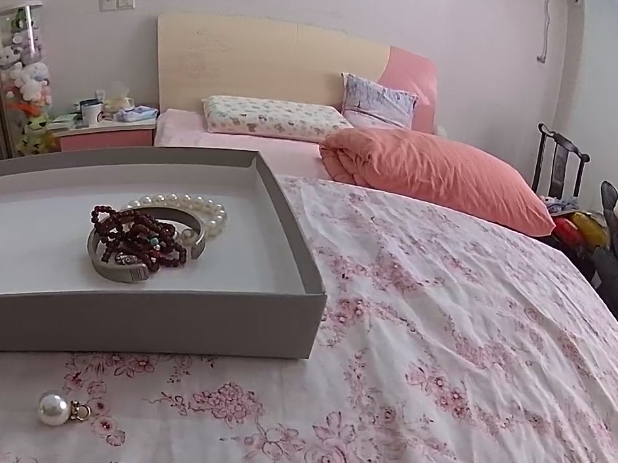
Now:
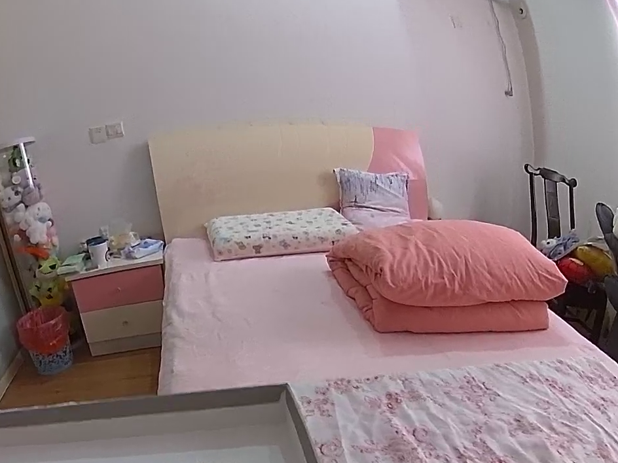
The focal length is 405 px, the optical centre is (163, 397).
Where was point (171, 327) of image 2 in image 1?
hidden
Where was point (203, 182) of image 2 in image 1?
[207, 61]
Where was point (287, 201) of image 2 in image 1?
[289, 93]
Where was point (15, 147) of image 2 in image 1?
[20, 9]
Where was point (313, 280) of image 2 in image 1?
[303, 162]
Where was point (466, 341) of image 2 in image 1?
hidden
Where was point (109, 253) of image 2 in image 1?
[101, 115]
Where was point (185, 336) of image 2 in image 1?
hidden
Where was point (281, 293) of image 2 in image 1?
hidden
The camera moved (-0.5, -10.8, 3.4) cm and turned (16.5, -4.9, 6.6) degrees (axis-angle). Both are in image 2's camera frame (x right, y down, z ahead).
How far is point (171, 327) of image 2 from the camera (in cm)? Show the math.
Match in image 1: hidden, so can't triangulate
Depth by eye ≈ 117.8 cm
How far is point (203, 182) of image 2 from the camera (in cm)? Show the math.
Match in image 1: (207, 61)
Lens distortion: too large to triangulate
Depth by eye ≈ 177.8 cm
